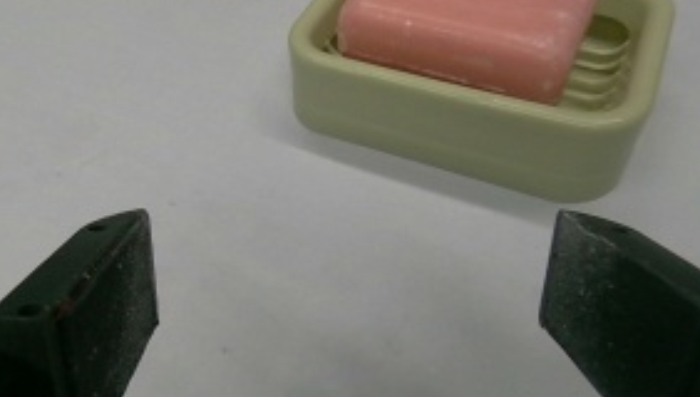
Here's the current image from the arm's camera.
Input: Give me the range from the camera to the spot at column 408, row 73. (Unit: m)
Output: Approximately 0.189 m
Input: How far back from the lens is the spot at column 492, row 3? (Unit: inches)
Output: Approximately 7.1 in
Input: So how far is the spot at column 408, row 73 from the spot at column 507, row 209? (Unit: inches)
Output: Approximately 2.2 in
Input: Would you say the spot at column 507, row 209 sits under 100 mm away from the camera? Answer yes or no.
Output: No
